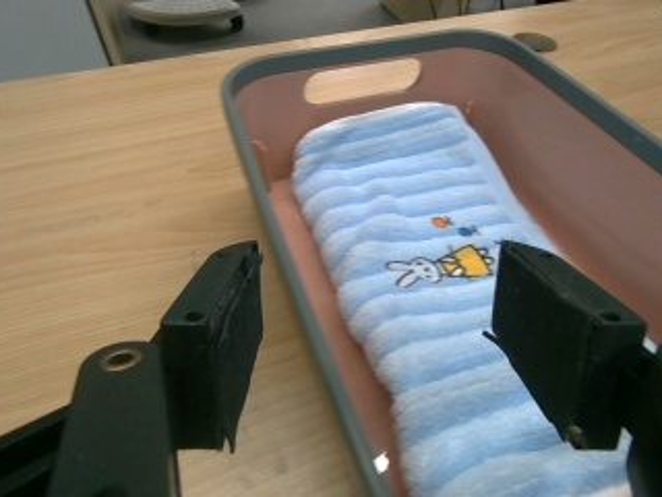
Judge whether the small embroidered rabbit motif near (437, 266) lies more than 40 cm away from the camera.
Nope.
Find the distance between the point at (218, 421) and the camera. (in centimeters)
7.3
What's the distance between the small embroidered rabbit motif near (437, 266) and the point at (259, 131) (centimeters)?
13.9
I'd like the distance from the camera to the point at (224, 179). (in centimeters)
32.7
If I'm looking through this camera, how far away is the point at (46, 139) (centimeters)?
35.2
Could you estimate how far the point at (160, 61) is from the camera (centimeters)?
44.1
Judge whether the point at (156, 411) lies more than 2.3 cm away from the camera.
Yep.
